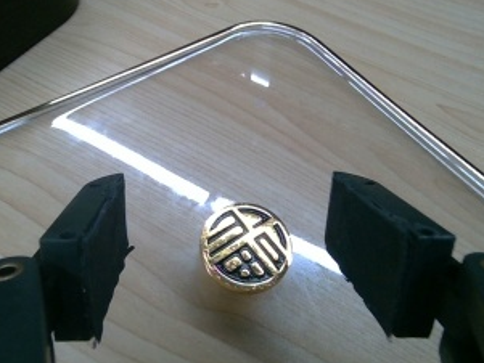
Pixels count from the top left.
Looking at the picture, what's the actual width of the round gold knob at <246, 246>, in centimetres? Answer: ~3.3 cm.
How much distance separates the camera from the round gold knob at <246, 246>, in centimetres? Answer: ~12.6 cm.
